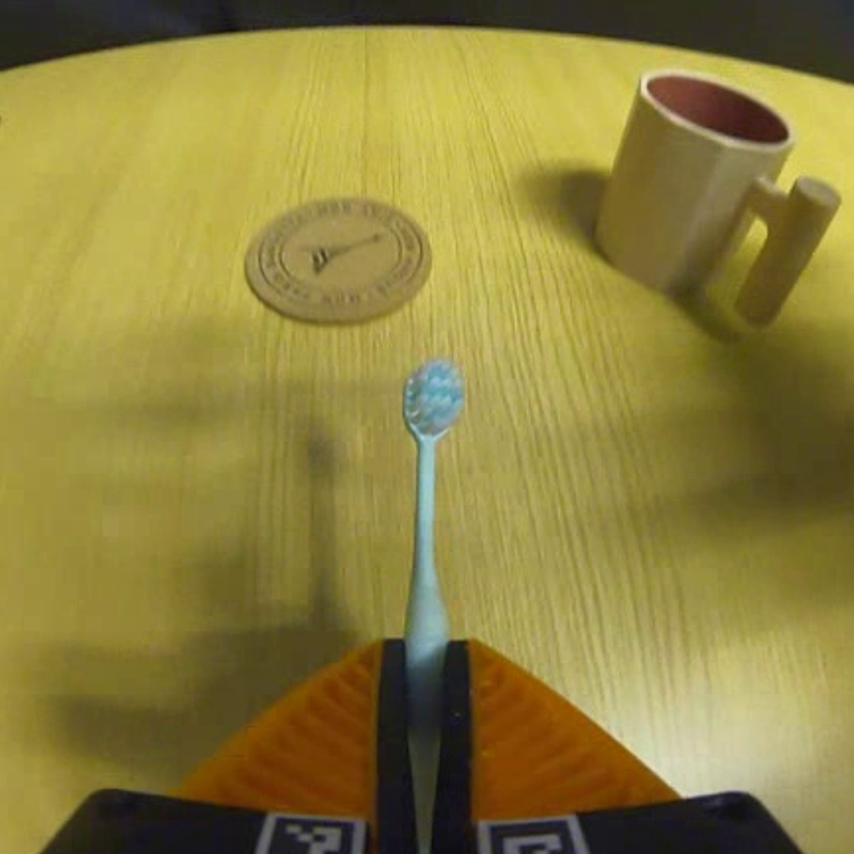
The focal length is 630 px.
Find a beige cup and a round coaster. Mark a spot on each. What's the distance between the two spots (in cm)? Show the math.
Beige cup: at (711, 139), depth ≈ 22.6 cm
Round coaster: at (342, 257), depth ≈ 30.3 cm
Gap across the image ≈ 16.6 cm
Depth gap = 30.3 - 22.6 = 7.7 cm
Total distance = sqrt(gap across the image^2 + depth gap^2) = sqrt(16.6^2 + 7.7^2) = 18.3 cm
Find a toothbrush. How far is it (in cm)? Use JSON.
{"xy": [428, 405], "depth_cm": 17.4}
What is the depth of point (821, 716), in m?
0.175
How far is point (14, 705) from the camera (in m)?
0.162
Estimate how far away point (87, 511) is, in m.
0.214
